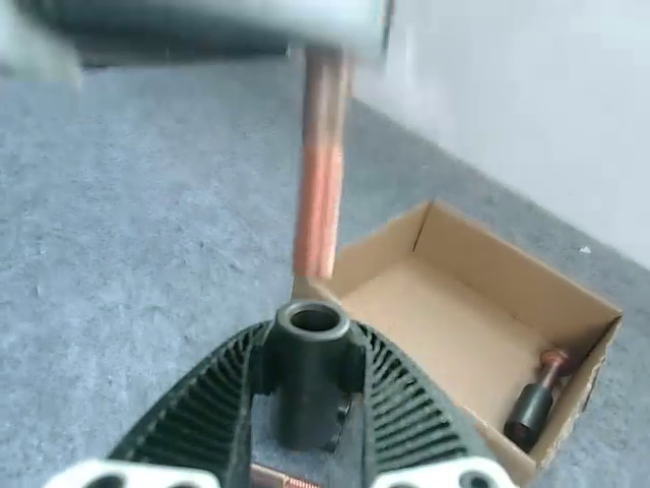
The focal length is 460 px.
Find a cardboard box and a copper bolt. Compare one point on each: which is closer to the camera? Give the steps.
Cardboard box: at (472, 307), depth ≈ 34.5 cm
Copper bolt: at (328, 68), depth ≈ 10.1 cm
Comparison: 10.1 < 34.5
Closer to the camera: copper bolt
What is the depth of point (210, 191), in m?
0.418
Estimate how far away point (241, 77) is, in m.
0.656
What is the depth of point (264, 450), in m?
0.236
